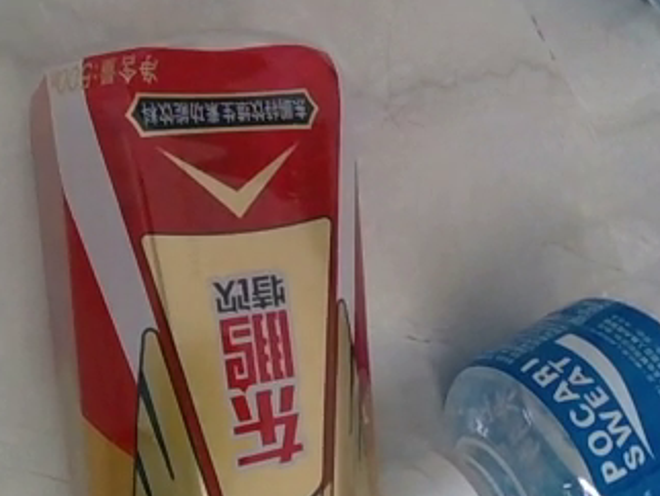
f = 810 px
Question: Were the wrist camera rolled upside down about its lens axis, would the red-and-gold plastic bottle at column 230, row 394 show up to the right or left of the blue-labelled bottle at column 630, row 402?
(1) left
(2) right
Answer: (2) right

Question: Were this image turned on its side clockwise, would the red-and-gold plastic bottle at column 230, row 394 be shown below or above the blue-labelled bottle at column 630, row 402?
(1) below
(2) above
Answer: (2) above

